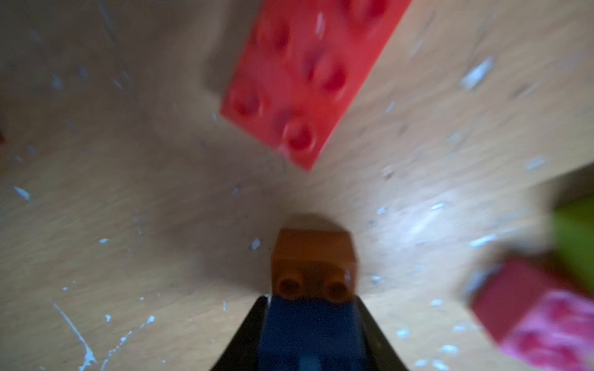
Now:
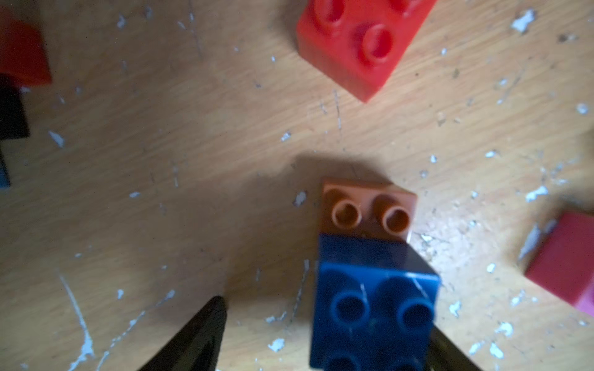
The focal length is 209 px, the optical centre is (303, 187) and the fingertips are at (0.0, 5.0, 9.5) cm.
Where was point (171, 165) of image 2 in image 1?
[132, 216]
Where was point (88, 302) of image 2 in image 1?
[82, 323]
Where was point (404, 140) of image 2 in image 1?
[352, 193]
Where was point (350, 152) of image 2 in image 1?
[300, 204]
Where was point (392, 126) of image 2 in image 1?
[339, 180]
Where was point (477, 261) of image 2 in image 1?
[423, 296]
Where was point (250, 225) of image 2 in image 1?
[212, 266]
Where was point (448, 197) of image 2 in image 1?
[395, 244]
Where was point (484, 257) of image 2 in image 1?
[430, 293]
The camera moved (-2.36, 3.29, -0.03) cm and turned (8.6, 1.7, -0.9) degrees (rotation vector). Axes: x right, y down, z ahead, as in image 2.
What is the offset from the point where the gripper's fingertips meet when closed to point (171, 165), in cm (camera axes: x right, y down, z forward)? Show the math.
In image 1: (132, 216)
Lens distortion: small
Without the rotation = (132, 216) rotated by (-8.6, -1.7, 0.9) degrees = (115, 247)
Disparity in y = 247 - 165 = 82 px
Pixels from centre = 247 - 187 = 60 px
Depth = (focal length × move down - pixels from centre × move ahead) / disparity = (209 × 3.29 - 60 × (-0.03)) / 82 = (687.61 - (-1.8)) / 82 = 689.41 / 82 = 8.4 cm
Right of the camera = (x - centre x) × depth / focal length = (171 - 303) × 8.4 / 209 = -5.3 cm
Down from the camera = (y - centre y) × depth / focal length = (165 - 187) × 8.4 / 209 = -0.9 cm
From the fingertips = (right, down, depth) - fingertips = (-5.3, -0.9, 8.4) - (0.0, 5.0, 9.5) = (-5.3, -5.9, -1.1) cm
Would the fingertips close on that exact spot? no
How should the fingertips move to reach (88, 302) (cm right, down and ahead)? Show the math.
In image 1: (82, 323)
Lens distortion: small
Without the rotation = (82, 323) rotated by (-8.6, -1.7, 0.9) degrees = (37, 375)
Disparity in y = 375 - 302 = 73 px
Pixels from centre = 375 - 187 = 188 px
Depth = (focal length × move down - pixels from centre × move ahead) / disparity = (209 × 3.29 - 188 × (-0.03)) / 73 = (687.61 - (-5.64)) / 73 = 693.25 / 73 = 9.5 cm
Right of the camera ≈ -9.9 cm
Down from the camera ≈ 4.9 cm
From the fingertips = (right, down, depth) - fingertips = (-9.9, 4.9, 9.5) - (0.0, 5.0, 9.5) = (-9.9, -0.1, 0.0) cm
Would the fingertips close on that exact spot? no
